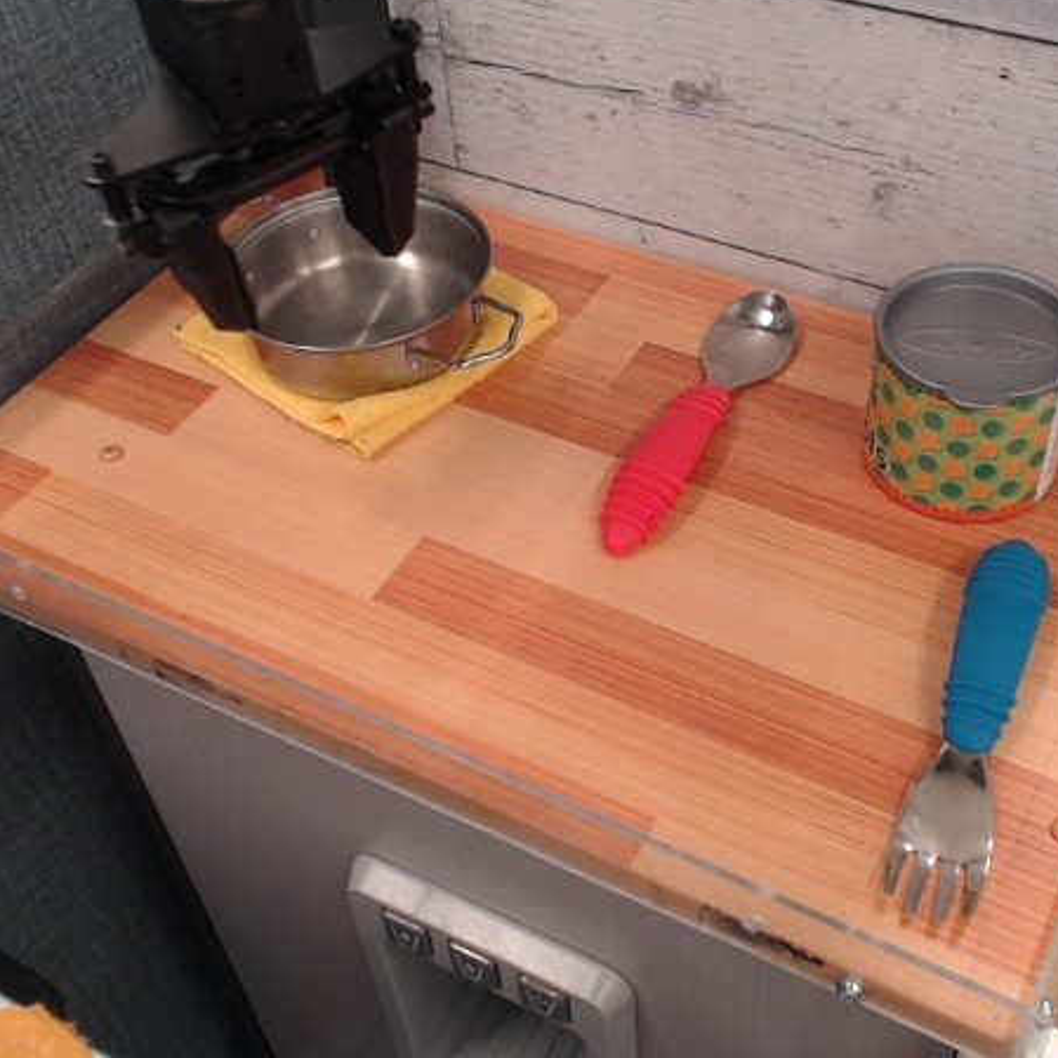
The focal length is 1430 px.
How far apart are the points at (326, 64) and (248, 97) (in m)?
0.032
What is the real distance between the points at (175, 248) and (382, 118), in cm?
6.9
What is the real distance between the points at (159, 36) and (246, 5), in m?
0.050
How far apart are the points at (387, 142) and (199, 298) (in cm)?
7.0
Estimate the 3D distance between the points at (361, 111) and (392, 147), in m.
0.014
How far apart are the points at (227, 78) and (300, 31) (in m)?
0.023
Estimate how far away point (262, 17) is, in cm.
36.2
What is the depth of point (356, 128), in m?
0.413
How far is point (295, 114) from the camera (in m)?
0.386
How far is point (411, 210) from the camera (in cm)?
43.7
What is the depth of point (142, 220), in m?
0.388
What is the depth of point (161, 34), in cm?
38.1
